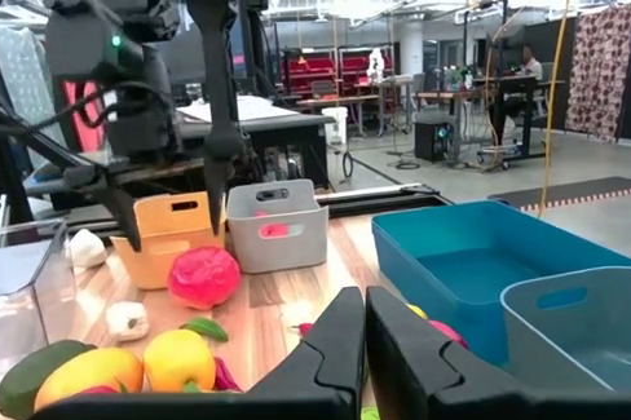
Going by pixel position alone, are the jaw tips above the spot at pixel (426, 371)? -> yes
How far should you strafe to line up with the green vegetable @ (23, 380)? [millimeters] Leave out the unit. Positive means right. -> -235
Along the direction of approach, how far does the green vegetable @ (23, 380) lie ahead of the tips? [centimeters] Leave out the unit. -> 15.6
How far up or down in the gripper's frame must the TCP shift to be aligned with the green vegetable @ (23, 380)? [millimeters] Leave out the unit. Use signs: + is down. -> 154
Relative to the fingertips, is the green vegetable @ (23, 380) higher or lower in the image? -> lower
